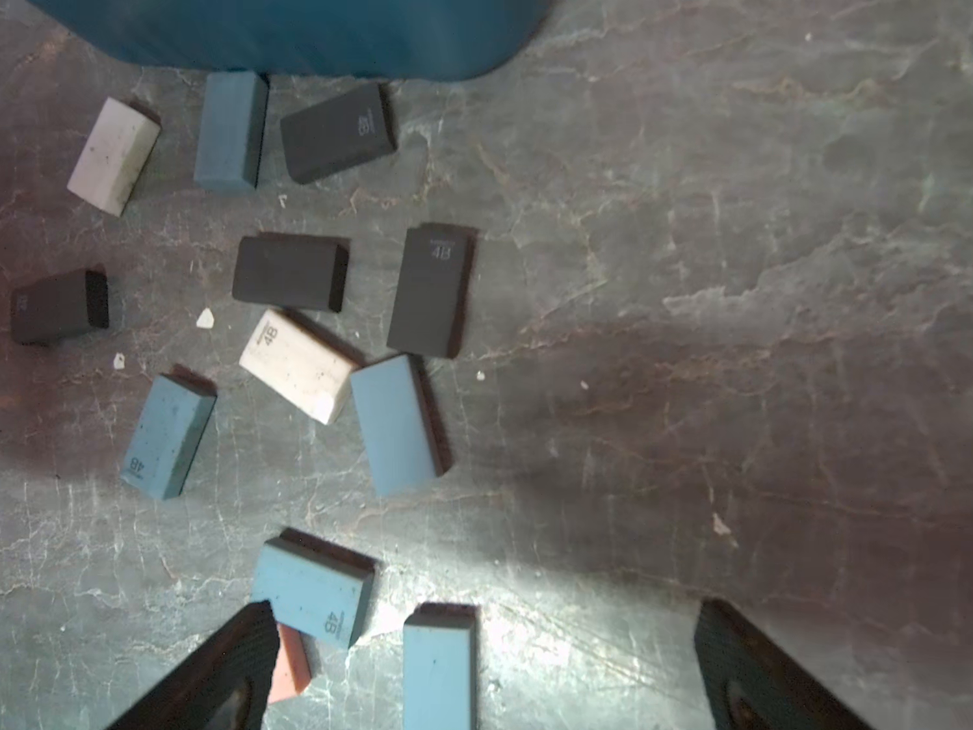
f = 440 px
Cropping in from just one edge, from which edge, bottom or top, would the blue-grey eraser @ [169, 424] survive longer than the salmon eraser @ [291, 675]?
bottom

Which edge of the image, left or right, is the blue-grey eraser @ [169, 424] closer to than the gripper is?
left

